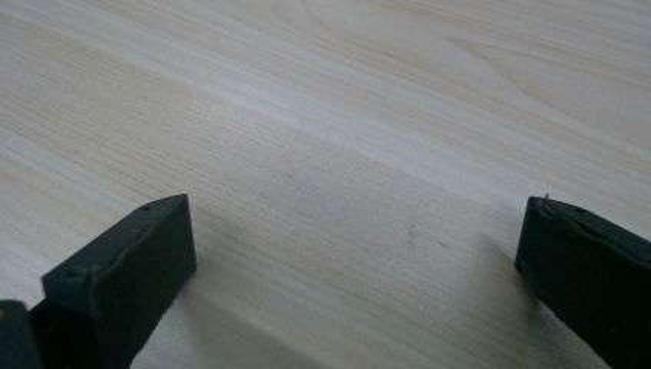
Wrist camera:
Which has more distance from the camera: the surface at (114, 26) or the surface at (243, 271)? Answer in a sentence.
Checking the surface at (243, 271) against the surface at (114, 26), the farther from the camera turns out to be the surface at (114, 26).
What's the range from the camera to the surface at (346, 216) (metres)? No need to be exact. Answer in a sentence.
The camera's distance to the surface at (346, 216) comes out to 0.11 m.
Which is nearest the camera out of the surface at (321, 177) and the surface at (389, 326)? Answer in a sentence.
Between the surface at (321, 177) and the surface at (389, 326), the lens is nearest to the surface at (389, 326).
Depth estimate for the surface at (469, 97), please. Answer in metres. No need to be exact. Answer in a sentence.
The estimated depth of the surface at (469, 97) from the camera is 0.13 m.
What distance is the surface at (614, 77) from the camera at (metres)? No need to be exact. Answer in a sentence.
From the viewpoint of this photo, the surface at (614, 77) is 0.13 m away.
